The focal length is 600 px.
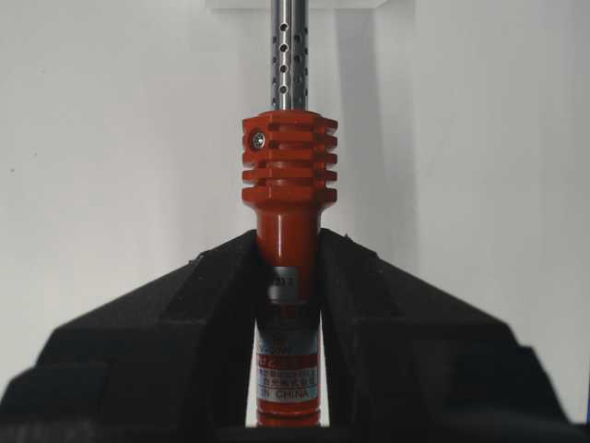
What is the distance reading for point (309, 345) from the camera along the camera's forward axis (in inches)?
5.71

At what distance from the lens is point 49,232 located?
19.5 cm

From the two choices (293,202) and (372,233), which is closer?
(293,202)

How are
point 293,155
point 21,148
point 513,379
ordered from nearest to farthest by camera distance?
point 513,379 → point 293,155 → point 21,148

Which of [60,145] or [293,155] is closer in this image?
[293,155]

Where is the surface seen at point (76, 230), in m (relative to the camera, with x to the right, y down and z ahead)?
(-0.070, 0.000, 0.196)

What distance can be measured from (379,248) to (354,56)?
6.6 cm

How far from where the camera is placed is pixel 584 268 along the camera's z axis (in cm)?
22.1

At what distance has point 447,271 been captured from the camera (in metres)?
0.214

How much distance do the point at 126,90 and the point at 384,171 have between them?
8.9cm

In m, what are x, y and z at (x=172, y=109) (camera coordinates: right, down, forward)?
(-0.038, -0.039, 0.193)

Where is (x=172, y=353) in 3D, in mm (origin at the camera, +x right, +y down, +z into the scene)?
(-15, 15, 73)

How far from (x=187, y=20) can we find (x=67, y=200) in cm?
6.9

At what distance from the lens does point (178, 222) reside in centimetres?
19.9

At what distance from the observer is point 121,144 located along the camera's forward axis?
193 mm

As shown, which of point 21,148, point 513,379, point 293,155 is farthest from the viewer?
point 21,148

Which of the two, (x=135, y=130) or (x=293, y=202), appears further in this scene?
(x=135, y=130)

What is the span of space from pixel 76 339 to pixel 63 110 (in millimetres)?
132

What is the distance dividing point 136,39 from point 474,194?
0.408 feet

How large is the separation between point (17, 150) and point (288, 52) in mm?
95

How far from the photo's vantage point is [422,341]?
0.076m

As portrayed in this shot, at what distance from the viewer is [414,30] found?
0.198 metres

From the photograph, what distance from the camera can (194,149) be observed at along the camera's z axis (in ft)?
0.643
